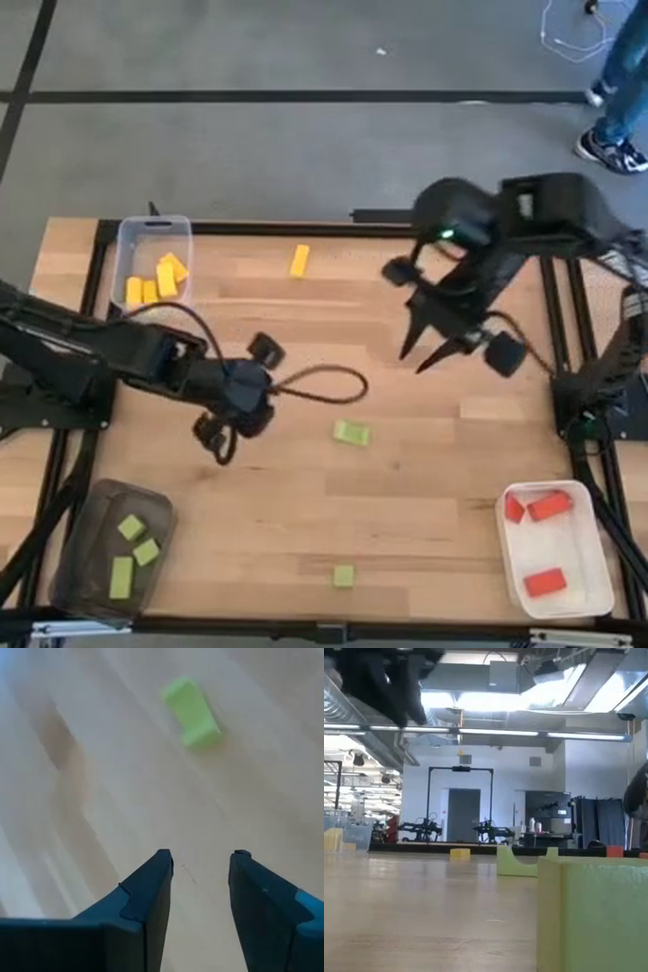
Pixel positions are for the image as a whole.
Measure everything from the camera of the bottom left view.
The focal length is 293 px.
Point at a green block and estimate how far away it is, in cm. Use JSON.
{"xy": [192, 714], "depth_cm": 28.0}
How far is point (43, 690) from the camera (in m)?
0.395
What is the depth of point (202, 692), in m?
0.280
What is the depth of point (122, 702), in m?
0.329
